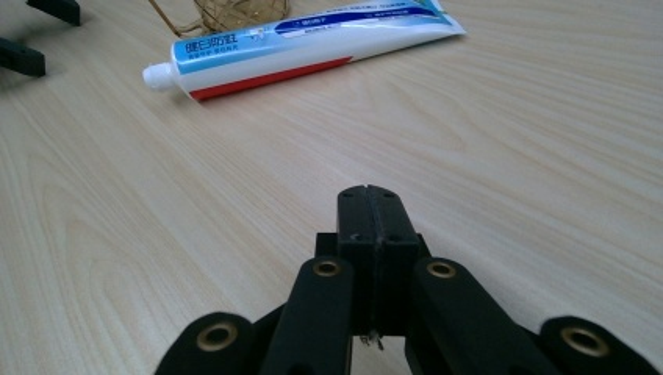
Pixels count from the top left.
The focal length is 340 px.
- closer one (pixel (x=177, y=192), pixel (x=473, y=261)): pixel (x=473, y=261)
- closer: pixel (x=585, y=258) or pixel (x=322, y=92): pixel (x=585, y=258)
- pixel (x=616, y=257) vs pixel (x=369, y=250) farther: pixel (x=616, y=257)
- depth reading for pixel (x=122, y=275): 0.167 metres
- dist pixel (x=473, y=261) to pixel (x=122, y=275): 0.165 metres
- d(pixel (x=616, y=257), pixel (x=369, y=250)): 0.121 metres
